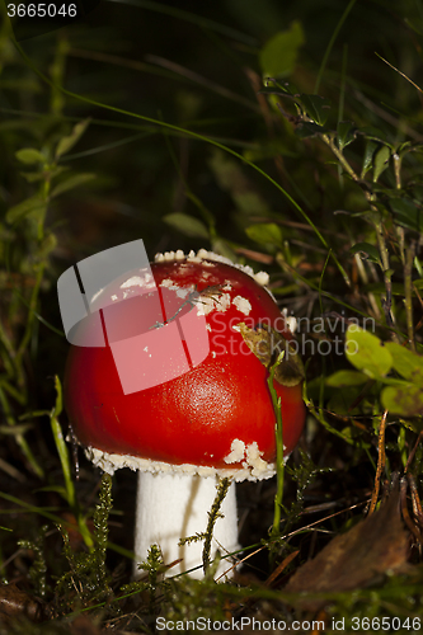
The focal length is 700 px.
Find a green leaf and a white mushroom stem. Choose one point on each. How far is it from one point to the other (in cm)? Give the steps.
Green leaf: at (275, 353), depth ≈ 18.4 cm
White mushroom stem: at (182, 520), depth ≈ 20.2 cm
Offset across the image ≈ 5.5 cm
Depth offset = 20.2 - 18.4 = 1.8 cm
Straight-line distance = √(offset across the image² + depth offset²) = √(5.5² + 1.8²) = 5.8 cm
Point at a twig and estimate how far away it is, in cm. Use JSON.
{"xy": [379, 462], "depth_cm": 17.7}
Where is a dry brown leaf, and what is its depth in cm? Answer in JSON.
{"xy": [356, 556], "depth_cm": 15.2}
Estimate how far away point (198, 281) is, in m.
0.190
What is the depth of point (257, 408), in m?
0.179
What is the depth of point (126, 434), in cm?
18.0
